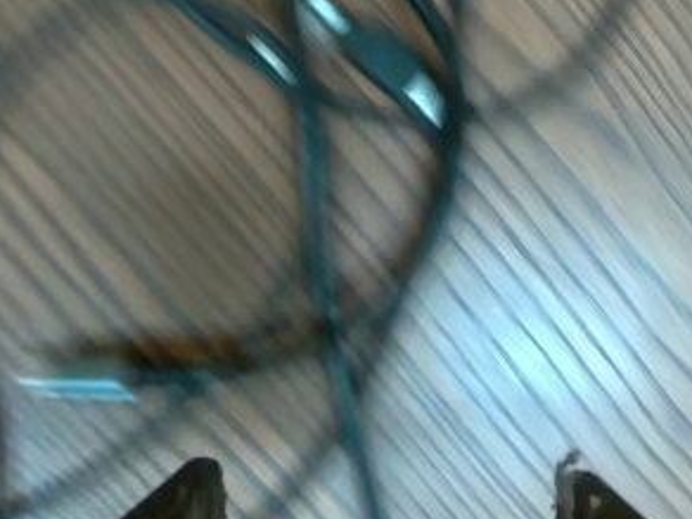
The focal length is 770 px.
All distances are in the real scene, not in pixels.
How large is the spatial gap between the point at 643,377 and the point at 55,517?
6.38 inches

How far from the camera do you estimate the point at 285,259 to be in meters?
0.204

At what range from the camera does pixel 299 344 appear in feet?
0.676

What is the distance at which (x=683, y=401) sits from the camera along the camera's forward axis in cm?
21.2

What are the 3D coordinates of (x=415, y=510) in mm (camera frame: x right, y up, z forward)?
(19, -68, 211)

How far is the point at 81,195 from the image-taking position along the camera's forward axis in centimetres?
20.2

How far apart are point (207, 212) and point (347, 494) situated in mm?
84

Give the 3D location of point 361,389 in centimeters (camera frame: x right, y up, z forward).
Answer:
(0.4, -3.5, 20.8)

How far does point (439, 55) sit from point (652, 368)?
105 mm

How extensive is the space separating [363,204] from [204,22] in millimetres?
62

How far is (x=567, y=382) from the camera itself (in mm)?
211

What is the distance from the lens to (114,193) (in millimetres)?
202

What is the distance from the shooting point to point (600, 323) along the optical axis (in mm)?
210

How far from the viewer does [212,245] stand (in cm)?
20.4

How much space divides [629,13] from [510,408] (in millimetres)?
113

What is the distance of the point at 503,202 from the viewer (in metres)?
0.206

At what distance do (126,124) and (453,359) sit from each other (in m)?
0.106

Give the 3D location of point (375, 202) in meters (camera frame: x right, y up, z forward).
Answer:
(0.008, 0.015, 0.204)
